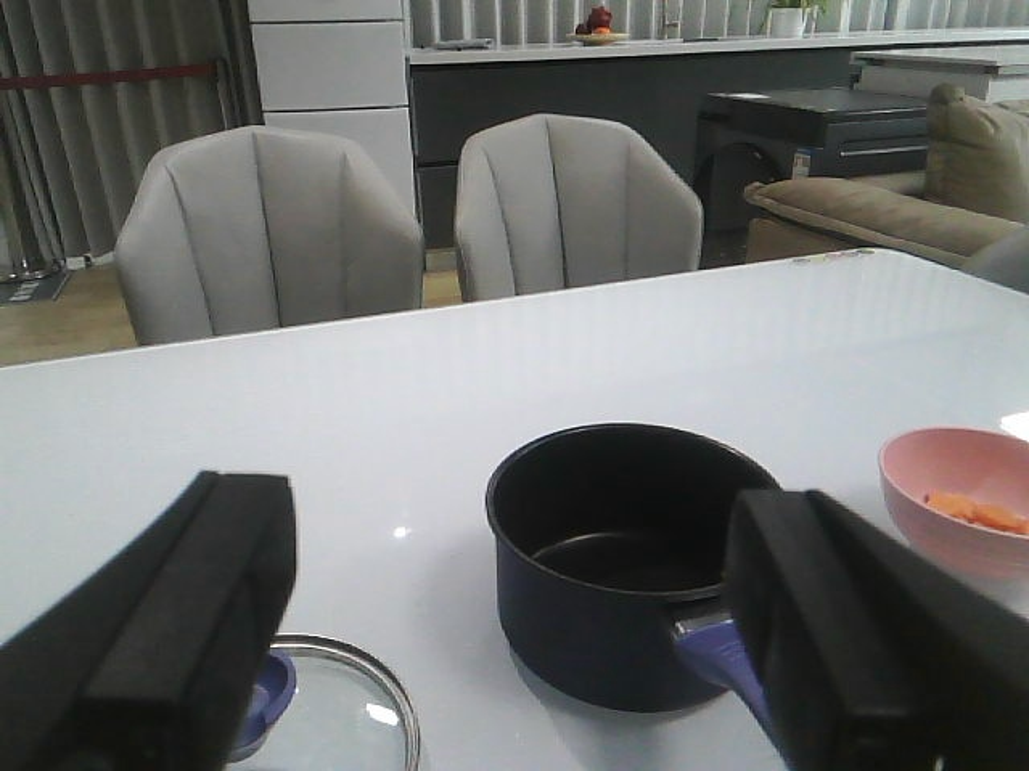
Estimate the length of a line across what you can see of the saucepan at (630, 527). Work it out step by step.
Physical size ≈ 17.6 cm
Edge pixels: (625, 709), (634, 425)
Size in the image = sqrt((634 - 625)^2 + (709 - 425)^2) = 284 px
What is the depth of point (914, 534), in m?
0.49
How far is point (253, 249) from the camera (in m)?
1.37
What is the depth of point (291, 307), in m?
1.41
